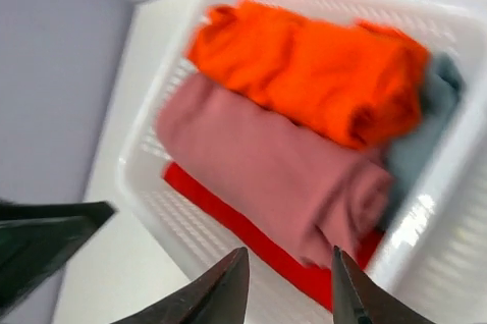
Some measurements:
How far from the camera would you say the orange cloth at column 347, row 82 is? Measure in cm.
The orange cloth at column 347, row 82 sits 28.8 centimetres from the camera.
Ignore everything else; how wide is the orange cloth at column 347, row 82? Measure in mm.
In reality, the orange cloth at column 347, row 82 is 78 millimetres wide.
